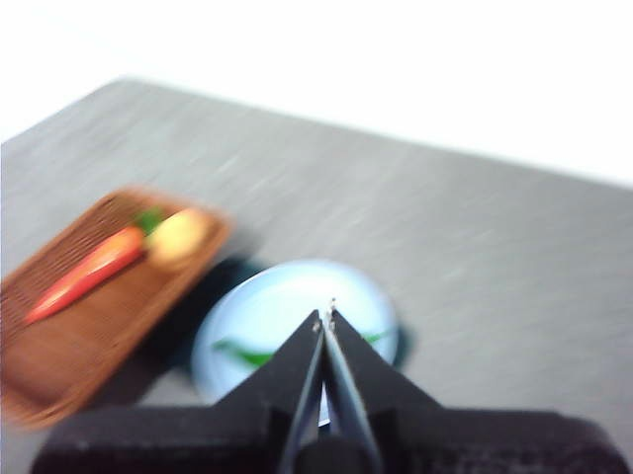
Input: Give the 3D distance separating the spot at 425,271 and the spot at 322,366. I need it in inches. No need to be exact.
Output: Estimated: 18 inches.
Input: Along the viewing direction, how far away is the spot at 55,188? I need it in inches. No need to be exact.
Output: Depth: 28 inches.
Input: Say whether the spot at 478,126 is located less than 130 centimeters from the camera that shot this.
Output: Yes.
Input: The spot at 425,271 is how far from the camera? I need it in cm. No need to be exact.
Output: The depth is 56 centimeters.
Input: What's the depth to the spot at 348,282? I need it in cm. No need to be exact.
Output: 52 centimeters or so.
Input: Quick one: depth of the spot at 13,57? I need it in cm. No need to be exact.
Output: The camera is 92 centimeters from the spot at 13,57.
